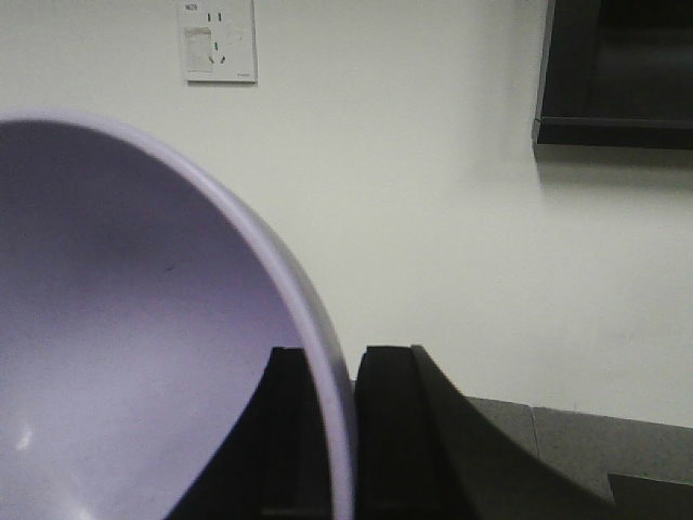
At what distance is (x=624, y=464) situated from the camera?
54.0cm

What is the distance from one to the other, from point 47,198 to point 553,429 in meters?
0.592

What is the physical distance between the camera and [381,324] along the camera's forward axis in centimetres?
65.9

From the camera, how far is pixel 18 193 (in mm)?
132

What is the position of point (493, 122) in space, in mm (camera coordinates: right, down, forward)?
(155, -126, 568)

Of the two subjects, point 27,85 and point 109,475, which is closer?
point 109,475

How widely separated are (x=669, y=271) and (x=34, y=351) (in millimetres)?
591

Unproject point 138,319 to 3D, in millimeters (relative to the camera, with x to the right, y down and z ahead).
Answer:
(-59, 22, 154)

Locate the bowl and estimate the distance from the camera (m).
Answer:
(142, 359), 0.155 m

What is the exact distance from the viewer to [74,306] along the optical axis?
0.505 feet

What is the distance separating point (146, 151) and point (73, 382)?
0.089 metres

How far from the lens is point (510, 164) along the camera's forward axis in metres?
0.575

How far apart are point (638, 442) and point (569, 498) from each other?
0.609 meters

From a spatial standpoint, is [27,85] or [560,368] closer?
[560,368]

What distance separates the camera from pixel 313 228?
0.645 meters

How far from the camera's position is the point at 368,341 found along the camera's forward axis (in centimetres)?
66.9

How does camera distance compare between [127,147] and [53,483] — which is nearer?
[127,147]

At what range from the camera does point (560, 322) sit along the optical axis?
605 mm
